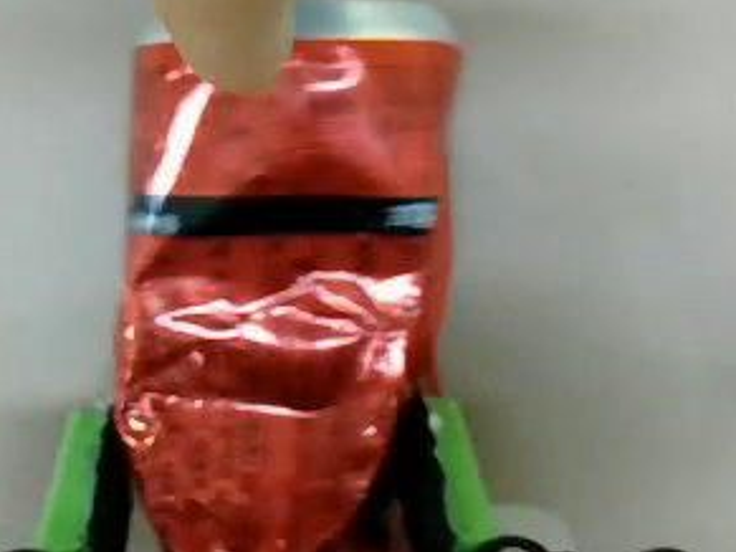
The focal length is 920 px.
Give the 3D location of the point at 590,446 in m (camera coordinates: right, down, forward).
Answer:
(0.044, 0.033, 0.176)

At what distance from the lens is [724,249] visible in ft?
0.566

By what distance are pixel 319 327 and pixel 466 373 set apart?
0.047 metres

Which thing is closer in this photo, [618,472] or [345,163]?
[345,163]

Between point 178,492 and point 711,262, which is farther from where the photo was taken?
point 711,262

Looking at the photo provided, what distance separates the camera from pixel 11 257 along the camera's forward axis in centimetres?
16.6

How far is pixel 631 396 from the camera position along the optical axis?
0.175 meters

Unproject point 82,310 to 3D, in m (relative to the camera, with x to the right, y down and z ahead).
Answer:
(-0.053, 0.007, 0.168)

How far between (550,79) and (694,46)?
3.0 cm

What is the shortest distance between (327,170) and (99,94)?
5.7cm

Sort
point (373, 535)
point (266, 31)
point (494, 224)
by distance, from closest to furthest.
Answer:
point (266, 31) → point (373, 535) → point (494, 224)

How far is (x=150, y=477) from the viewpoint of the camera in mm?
133

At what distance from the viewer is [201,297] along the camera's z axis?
0.132 metres

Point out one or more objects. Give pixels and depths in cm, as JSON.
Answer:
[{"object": "red can", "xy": [282, 300], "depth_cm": 13.4}]

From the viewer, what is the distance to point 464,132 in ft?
0.550

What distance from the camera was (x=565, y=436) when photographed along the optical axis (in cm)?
17.5

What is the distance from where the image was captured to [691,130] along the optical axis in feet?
0.556

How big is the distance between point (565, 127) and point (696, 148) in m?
0.027
